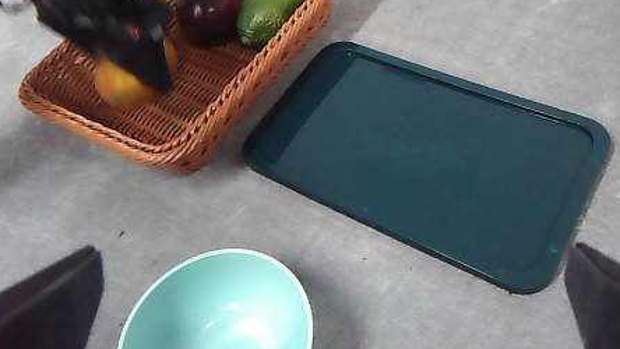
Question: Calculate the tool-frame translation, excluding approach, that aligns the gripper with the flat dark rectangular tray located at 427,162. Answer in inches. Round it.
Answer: right by 3in; down by 6in

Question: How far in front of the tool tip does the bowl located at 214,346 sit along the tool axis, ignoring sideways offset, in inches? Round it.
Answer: approximately 9in

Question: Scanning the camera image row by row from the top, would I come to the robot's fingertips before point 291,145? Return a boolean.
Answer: false

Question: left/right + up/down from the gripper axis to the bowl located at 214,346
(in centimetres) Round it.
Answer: left by 8cm; down by 23cm

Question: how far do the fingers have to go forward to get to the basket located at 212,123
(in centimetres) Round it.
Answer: approximately 35cm

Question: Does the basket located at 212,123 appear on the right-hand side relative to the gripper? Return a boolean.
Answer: false

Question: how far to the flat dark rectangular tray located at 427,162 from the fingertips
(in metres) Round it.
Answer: approximately 0.39m

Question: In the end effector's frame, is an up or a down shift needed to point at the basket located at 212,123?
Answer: down

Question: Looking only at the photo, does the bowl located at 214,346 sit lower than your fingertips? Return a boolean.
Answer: true

